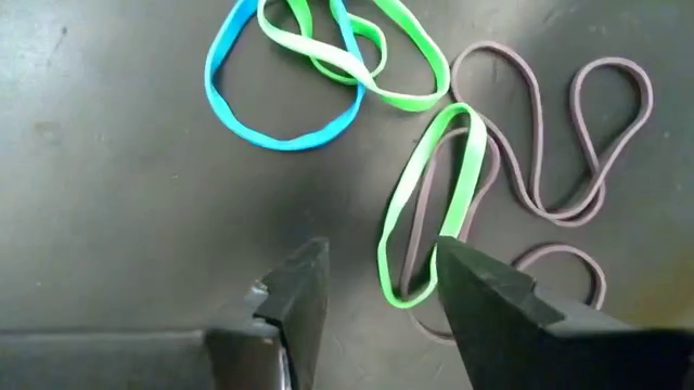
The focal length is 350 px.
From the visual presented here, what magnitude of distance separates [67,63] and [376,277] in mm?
138

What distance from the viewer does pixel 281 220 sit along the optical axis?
0.134 metres

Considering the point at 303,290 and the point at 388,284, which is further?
the point at 388,284

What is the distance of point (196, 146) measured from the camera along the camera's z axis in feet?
0.427

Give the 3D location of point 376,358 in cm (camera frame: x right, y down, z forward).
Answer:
(1.2, 6.5, 14.0)

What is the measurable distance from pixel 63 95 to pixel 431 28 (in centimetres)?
13.7

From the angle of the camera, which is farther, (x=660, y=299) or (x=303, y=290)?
(x=660, y=299)

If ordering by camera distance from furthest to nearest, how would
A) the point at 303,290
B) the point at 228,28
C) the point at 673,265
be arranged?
the point at 673,265 > the point at 228,28 > the point at 303,290

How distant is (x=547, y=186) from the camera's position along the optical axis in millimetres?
139

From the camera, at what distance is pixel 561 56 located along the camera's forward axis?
0.445 feet

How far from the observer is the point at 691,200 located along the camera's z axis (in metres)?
0.143

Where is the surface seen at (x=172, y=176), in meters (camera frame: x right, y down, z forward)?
(-0.064, -0.007, 0.130)

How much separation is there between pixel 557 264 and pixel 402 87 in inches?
3.74

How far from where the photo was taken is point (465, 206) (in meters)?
0.132

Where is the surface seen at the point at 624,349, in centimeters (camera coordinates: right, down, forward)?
(3.3, 1.9, 4.2)

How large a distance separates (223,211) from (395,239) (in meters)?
0.066

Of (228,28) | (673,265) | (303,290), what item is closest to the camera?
(303,290)

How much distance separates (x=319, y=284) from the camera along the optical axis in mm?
87

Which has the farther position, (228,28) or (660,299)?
(660,299)

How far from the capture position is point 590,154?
139 millimetres

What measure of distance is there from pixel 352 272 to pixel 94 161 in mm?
104

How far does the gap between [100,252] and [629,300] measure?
0.693 ft

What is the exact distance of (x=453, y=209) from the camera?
133 millimetres
